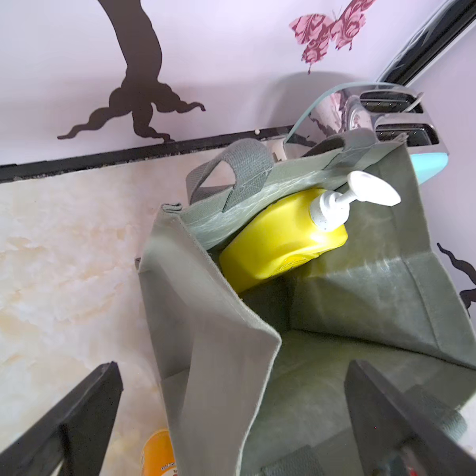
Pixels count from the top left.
From the fingertips, the distance to the white pump at column 331, row 210 comes to 8.0 inches.
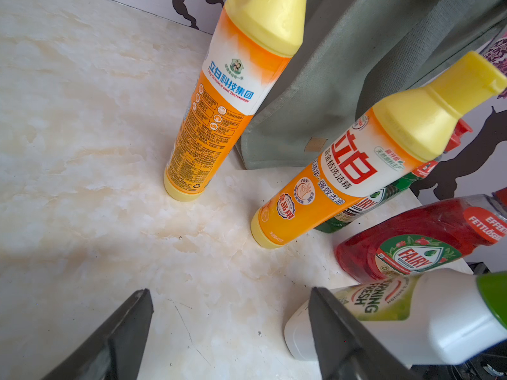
From the fingertips, the distance to the Morning Fresh bottle at column 437, row 316 comes to 5.4 inches.
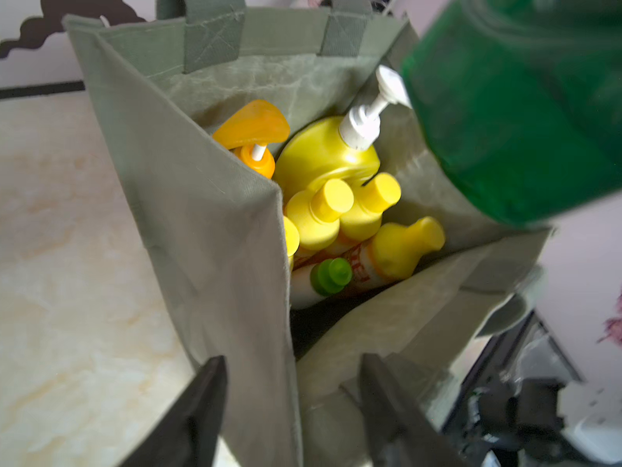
From the fingertips, the distance to the orange pump bottle at column 253, row 125 comes to 5.3 inches.
